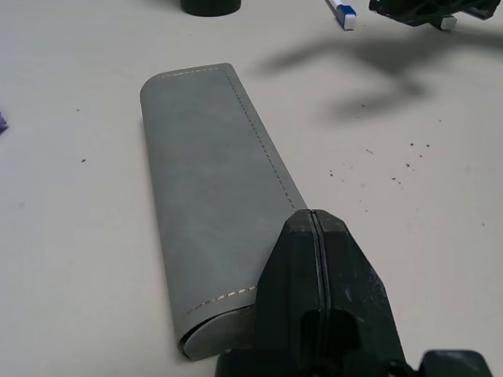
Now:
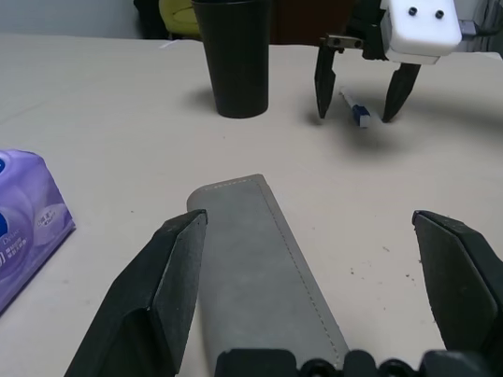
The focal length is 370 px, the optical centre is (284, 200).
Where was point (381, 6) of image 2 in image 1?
out of view
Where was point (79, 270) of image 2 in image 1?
[9, 170]
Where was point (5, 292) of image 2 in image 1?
out of view
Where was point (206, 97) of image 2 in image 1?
out of view
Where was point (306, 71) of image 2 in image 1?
out of view
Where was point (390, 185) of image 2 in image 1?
[376, 87]
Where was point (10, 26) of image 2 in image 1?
out of view
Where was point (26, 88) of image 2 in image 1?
out of view
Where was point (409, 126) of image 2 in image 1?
[399, 29]
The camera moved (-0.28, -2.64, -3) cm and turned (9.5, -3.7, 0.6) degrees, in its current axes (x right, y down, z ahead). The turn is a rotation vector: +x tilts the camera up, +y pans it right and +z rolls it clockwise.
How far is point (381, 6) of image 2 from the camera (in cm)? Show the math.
Same point in image 1: out of view, so can't triangulate
Depth by eye: about 29.8 cm
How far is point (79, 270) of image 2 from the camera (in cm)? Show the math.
Same point in image 1: (9, 170)
Lens distortion: small
Corrected for the turn = (9, 170) rotated by (-9.5, 3.7, -0.6) degrees = (44, 234)
Disparity in y = 234 - 270 = -36 px
Pixels from centre = 234 - 200 = 34 px
Depth = (focal length * move down - pixels from centre * move ahead) / disparity = (370 * (-2.64) - 34 * (-3)) / (-36) = (-976.8 - (-102)) / (-36) = -874.8 / (-36) = 24.3 cm
